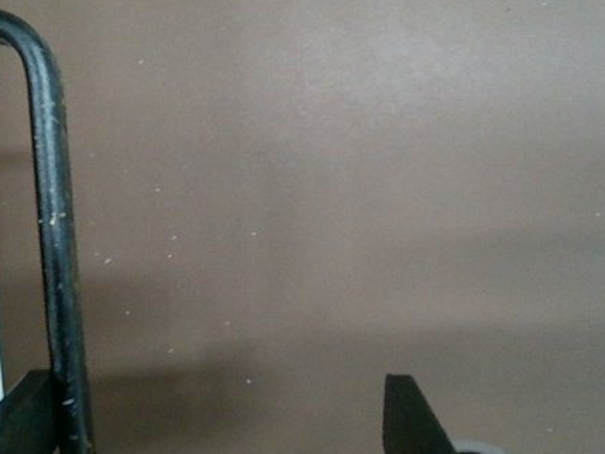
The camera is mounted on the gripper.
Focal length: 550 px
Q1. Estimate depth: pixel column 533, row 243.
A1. It's roughly 319 millimetres from the lens.

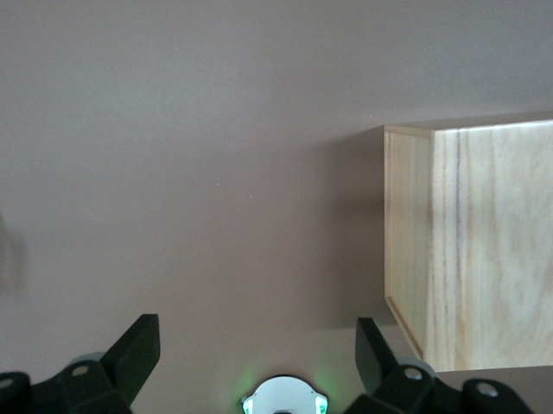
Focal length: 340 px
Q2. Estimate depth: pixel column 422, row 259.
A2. It's roughly 461 millimetres from the lens.

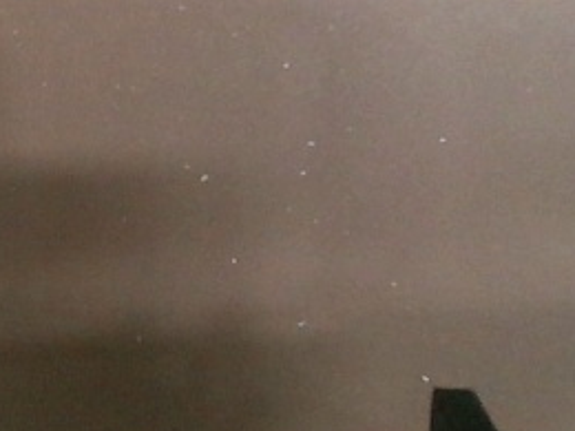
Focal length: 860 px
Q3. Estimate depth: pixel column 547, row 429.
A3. It's roughly 302 millimetres from the lens.

